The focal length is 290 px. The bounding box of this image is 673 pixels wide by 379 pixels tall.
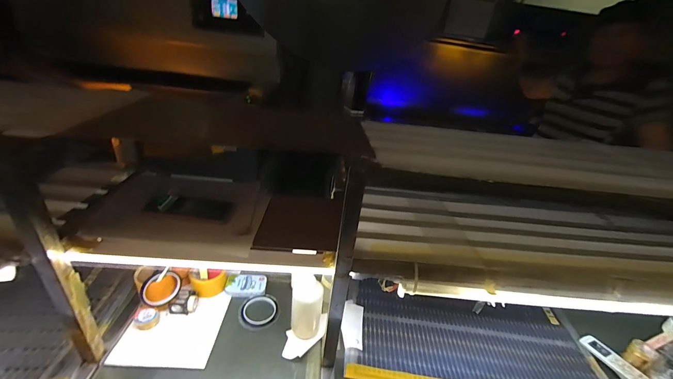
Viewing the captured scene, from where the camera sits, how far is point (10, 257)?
1.592ft

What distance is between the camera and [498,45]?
211.4cm

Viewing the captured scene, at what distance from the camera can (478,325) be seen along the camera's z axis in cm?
83.2

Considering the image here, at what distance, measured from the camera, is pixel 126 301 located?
0.772 metres

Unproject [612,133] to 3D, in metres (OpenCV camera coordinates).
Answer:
(1.297, -0.263, 1.366)

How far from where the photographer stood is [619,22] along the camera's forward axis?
1247mm

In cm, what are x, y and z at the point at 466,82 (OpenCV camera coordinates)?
(111.2, -90.9, 247.9)

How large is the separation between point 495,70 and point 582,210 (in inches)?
69.98

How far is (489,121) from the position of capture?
2.578 m

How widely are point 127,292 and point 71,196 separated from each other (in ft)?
0.958

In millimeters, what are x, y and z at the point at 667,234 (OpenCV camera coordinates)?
(910, 123, 799)

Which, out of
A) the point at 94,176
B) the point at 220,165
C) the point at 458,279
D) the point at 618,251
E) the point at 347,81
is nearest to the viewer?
the point at 458,279

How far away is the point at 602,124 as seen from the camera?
138.4 cm

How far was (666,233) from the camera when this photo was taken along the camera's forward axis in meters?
0.799

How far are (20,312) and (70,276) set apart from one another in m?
0.408

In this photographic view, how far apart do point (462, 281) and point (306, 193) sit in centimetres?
42.8

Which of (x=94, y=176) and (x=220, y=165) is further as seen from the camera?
(x=220, y=165)

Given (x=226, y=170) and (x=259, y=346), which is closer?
(x=259, y=346)

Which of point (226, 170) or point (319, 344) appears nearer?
point (319, 344)

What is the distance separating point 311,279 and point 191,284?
0.366 m

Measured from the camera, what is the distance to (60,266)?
0.508 m

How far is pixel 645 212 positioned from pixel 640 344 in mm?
354

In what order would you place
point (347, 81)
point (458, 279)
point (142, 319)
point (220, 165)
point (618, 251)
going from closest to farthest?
point (458, 279)
point (618, 251)
point (142, 319)
point (220, 165)
point (347, 81)
